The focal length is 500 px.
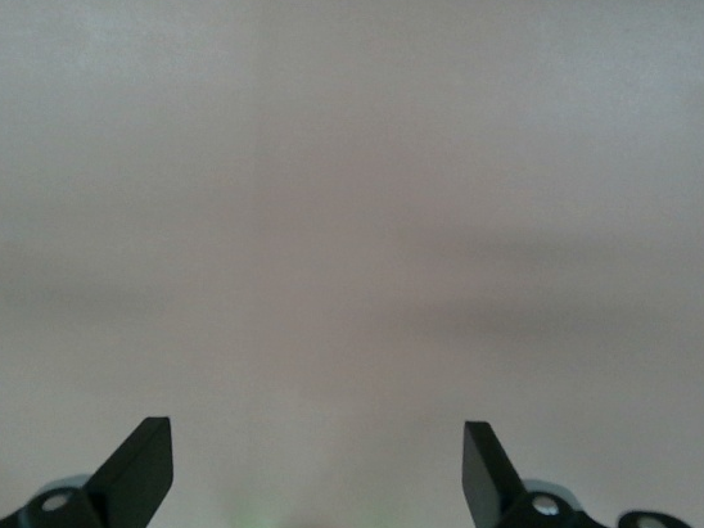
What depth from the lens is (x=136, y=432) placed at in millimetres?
138

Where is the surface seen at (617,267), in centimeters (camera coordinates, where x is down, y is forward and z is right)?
(0.5, 58.7, 31.6)

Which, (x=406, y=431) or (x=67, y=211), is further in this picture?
(x=406, y=431)

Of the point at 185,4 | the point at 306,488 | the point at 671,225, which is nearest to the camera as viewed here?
the point at 185,4

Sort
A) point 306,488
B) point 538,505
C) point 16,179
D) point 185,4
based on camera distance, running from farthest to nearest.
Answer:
point 306,488 → point 16,179 → point 185,4 → point 538,505

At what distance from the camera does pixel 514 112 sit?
53.3 cm

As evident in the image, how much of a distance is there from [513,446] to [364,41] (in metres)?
0.526

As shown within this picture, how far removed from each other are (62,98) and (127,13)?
0.112 meters

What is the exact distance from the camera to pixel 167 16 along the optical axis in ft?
1.622

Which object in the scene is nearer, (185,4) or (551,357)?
(185,4)

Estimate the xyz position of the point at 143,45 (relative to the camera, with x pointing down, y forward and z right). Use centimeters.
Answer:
(-22.4, 50.1, -21.4)

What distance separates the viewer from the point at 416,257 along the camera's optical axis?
57.5 cm

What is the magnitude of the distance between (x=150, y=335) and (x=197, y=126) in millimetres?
251

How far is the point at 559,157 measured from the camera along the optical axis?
0.548 metres

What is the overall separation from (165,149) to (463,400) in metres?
0.460

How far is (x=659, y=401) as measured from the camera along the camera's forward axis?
63.8cm

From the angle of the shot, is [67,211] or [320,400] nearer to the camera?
[67,211]

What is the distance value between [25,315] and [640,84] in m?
0.742

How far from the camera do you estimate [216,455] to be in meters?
0.638

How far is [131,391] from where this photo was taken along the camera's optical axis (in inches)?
23.98

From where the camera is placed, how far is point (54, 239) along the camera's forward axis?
0.555 metres

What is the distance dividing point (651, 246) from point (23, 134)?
0.716m

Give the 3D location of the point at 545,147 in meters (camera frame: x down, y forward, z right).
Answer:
(-0.130, 0.545, 0.214)
